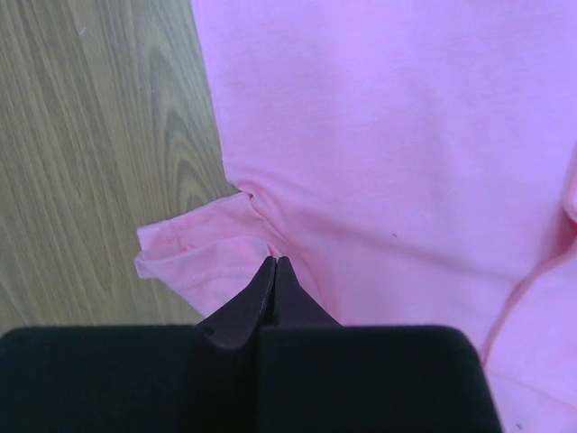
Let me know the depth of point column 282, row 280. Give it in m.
Roughly 0.116 m.
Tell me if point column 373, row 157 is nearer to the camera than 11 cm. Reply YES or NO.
NO
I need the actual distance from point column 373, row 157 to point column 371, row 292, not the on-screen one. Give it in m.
That's roughly 0.078 m.
